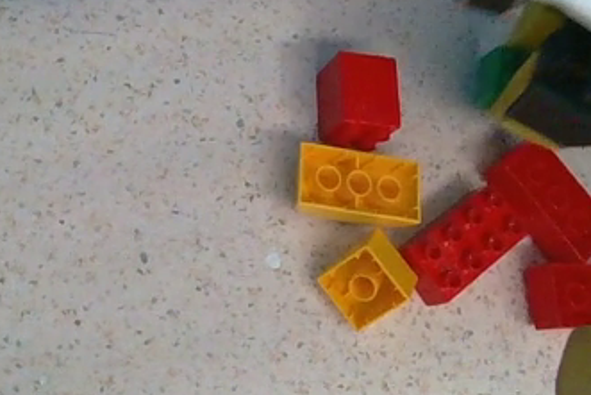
Question: Could you tell me how far to the left or right the yellow-orange brick seen at x=357, y=183 is from the fingers?
Answer: Right: 7.3 centimeters.

Question: What distance is the red cube seen at x=357, y=97 from the robot's fingertips?
Answer: 26.6 centimeters.

Question: how far left or right do the fingers have to go to be in line with the smaller yellow brick seen at x=365, y=277
Answer: Right: 7.4 centimeters.

Question: How deep is the smaller yellow brick seen at x=365, y=277 relative to the fingertips, in the gripper's pointing direction?
Answer: 19.5 centimeters.

Question: How much reach is still needed along the approach axis to get level with the yellow-orange brick seen at x=357, y=183?
Answer: 22.6 centimeters.

